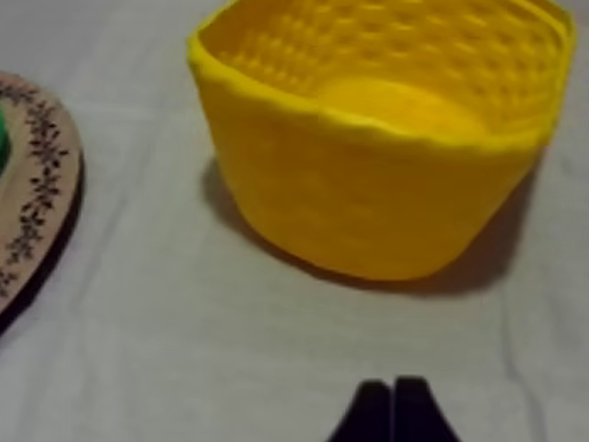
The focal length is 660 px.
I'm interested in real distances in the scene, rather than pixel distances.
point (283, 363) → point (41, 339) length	12.2 centimetres
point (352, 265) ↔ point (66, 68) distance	29.2 centimetres
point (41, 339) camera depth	30.6 centimetres
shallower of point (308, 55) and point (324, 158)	Point (324, 158)
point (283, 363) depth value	30.2 centimetres
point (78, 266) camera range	34.0 centimetres
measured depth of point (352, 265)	32.7 centimetres
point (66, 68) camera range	47.9 centimetres
